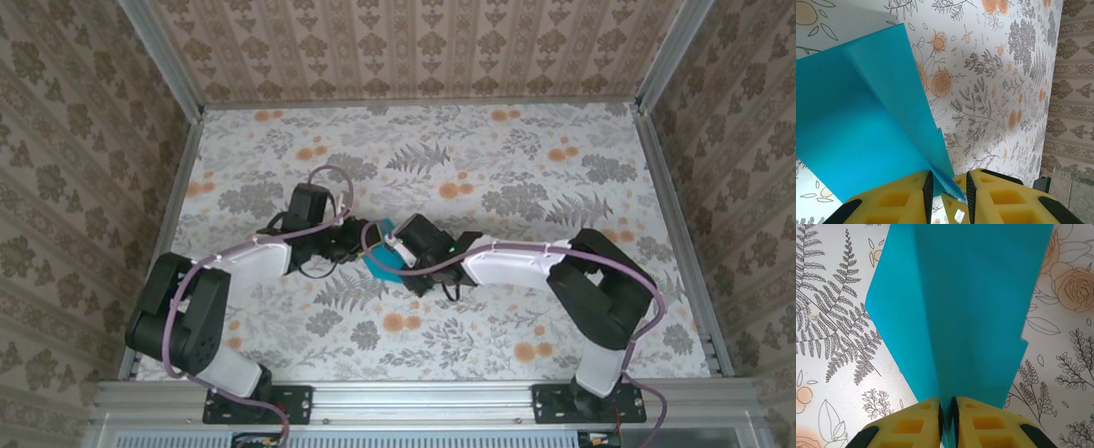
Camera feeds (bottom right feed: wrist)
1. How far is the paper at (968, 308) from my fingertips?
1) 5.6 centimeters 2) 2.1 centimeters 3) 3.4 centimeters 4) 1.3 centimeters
1
